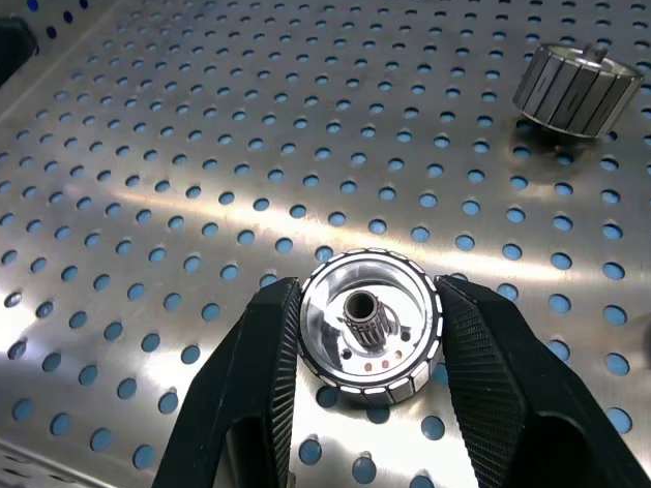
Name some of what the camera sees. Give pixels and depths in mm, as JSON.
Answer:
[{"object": "shiny hollow-cored roller", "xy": [370, 324], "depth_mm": 106}]

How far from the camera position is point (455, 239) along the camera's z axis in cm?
16.4

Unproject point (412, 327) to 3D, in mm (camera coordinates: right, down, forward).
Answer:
(23, 22, 110)

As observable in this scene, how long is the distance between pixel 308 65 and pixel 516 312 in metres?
0.204

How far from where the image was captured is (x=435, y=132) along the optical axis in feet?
0.648

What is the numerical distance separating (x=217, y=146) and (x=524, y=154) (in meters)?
0.147

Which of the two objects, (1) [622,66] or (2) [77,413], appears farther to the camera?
(1) [622,66]

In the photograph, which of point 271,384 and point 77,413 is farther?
point 77,413

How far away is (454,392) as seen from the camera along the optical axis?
0.087m

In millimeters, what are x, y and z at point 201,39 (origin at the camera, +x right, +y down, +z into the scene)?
(-81, -133, 264)

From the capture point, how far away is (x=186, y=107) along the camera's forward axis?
232mm

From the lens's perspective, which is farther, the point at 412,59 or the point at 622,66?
the point at 412,59

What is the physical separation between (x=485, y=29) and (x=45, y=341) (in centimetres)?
27.5

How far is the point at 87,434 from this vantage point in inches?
5.55

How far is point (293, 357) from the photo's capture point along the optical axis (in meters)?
0.084

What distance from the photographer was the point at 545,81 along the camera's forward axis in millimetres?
177

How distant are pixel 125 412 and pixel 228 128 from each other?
0.142 meters

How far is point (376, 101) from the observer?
0.214m
